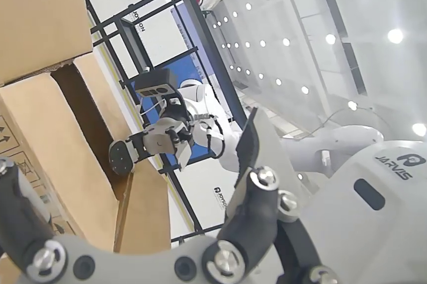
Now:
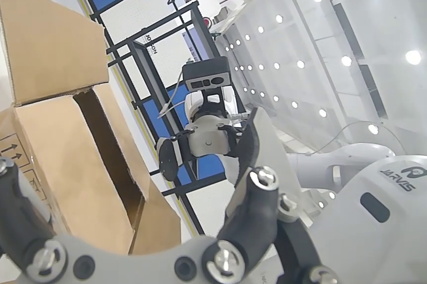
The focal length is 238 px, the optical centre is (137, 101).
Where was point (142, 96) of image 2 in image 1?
[129, 75]
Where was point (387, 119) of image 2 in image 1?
[366, 96]
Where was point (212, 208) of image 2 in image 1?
[198, 183]
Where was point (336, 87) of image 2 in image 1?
[319, 65]
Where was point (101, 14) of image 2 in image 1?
out of view
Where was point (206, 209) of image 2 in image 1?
[192, 184]
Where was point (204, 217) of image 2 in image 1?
[190, 191]
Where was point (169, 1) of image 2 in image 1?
out of view
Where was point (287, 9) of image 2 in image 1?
out of view
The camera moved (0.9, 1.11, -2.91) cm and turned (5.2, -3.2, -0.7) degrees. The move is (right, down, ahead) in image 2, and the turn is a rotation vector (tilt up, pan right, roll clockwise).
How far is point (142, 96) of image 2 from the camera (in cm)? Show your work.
Same point in image 1: (129, 75)
Lens distortion: small
With the camera's turn undone = (129, 75) rotated by (-5.2, 3.2, 0.7) degrees = (142, 97)
Shift in y = 97 - 96 = 1 px, too small to triangulate
Depth by eye ≈ 360.8 cm
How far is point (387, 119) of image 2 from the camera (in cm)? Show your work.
Same point in image 1: (366, 96)
Lens distortion: too large to triangulate
Depth by eye ≈ 380.4 cm
